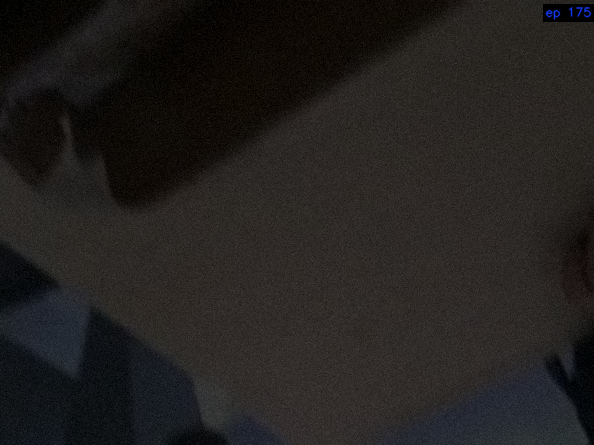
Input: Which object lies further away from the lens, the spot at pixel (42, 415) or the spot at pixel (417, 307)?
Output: the spot at pixel (42, 415)
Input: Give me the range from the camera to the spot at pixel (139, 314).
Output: 0.479 metres
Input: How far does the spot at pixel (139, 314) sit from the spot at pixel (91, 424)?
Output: 1.021 metres
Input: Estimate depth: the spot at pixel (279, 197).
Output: 0.441 metres
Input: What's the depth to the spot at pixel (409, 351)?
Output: 0.583 metres
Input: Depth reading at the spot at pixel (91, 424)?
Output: 1.435 metres
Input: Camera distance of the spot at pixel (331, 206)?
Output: 0.453 metres
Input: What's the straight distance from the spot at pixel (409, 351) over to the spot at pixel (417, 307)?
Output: 0.049 metres
